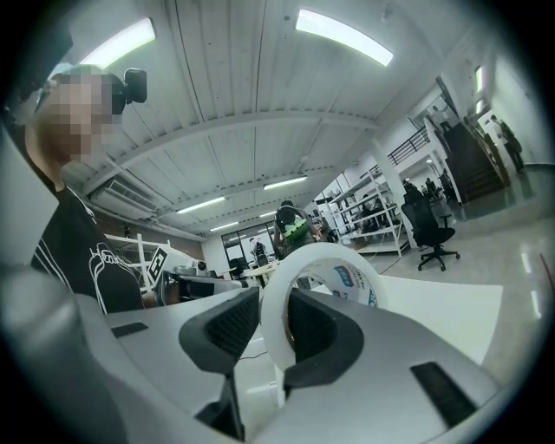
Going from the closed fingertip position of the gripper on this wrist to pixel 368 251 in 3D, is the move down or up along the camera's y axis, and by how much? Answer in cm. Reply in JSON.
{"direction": "down", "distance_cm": 62.7}

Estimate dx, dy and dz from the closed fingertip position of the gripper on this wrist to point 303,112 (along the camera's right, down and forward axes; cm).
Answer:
(39.6, -160.4, 139.1)

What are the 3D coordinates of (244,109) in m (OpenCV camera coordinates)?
(-0.382, -1.373, 1.275)

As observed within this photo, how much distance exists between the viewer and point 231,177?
8.499 feet

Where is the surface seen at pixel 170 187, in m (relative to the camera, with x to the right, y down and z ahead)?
(-2.031, -0.662, 2.055)

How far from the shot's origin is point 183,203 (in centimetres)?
265.4

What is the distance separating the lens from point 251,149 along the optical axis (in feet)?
6.596

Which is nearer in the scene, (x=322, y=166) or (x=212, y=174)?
(x=212, y=174)

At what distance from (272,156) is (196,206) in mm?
1898

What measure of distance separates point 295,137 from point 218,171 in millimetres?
1530

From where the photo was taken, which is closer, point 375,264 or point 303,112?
point 303,112

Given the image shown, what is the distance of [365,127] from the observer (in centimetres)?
182.3

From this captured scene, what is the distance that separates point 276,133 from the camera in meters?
1.839

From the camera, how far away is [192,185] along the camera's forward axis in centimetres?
230.3

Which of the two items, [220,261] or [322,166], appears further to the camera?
[220,261]

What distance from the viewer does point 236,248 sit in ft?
15.142

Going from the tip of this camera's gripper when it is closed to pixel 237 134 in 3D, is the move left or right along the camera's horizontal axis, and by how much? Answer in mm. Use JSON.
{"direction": "left", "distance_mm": 552}

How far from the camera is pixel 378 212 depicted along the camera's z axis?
2.213 m

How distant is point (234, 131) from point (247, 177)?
4.176 ft

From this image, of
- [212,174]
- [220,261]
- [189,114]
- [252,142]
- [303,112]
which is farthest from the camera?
[220,261]

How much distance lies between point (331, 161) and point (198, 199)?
3.583 meters

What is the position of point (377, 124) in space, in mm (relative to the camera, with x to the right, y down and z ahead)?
(2017, -1949, 1833)

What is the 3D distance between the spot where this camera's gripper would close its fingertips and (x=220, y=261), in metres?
5.139

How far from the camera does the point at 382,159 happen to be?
209.4cm

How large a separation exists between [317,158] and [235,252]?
4034 millimetres

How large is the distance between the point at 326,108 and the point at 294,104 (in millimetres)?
561

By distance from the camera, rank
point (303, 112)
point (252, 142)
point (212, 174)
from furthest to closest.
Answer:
1. point (212, 174)
2. point (252, 142)
3. point (303, 112)
